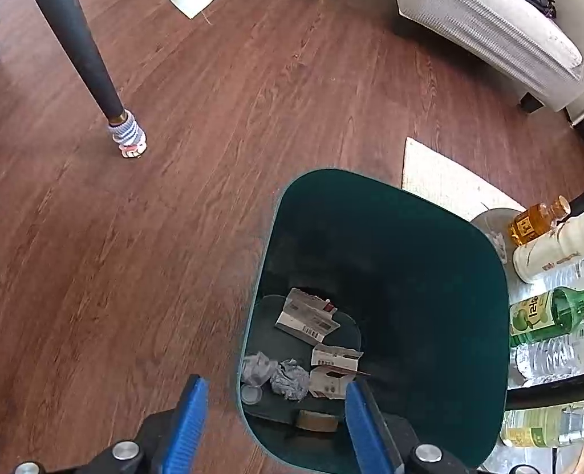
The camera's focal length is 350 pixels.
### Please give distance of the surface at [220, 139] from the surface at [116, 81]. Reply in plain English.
Straight line: 290 millimeters.

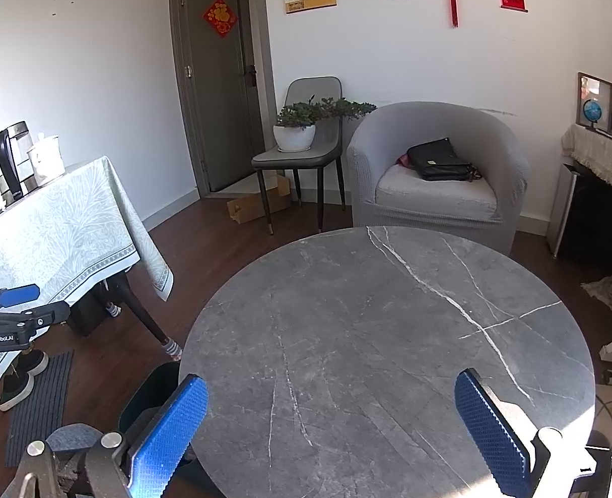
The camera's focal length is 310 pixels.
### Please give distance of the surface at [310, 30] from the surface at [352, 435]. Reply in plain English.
Straight line: 1923 millimeters.

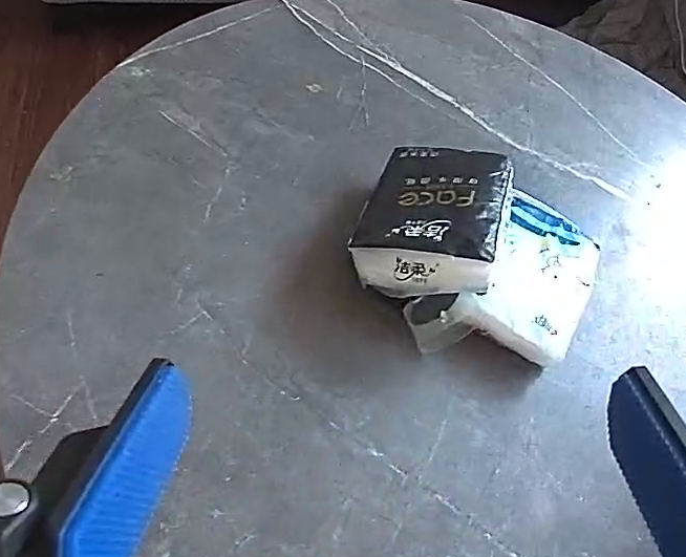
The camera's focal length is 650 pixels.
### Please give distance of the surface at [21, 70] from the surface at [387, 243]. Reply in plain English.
Straight line: 1020 millimeters.

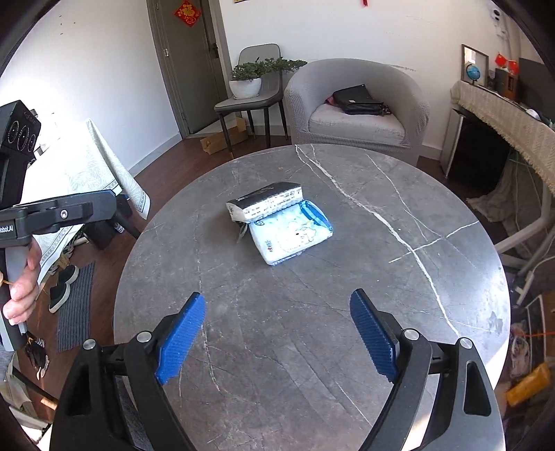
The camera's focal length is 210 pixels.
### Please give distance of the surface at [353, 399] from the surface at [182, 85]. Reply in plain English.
Straight line: 2658 millimeters.

